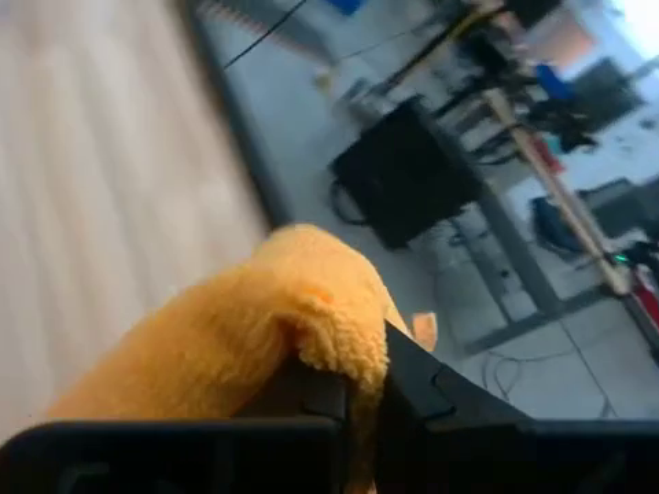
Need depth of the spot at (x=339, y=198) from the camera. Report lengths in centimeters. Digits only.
233.7
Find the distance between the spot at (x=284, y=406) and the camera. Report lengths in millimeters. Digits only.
61
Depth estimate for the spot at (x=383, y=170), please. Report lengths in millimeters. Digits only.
2239
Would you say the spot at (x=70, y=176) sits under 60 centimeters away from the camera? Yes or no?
Yes
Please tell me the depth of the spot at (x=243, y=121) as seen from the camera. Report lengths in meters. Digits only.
0.418
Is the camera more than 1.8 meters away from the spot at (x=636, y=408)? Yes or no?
Yes
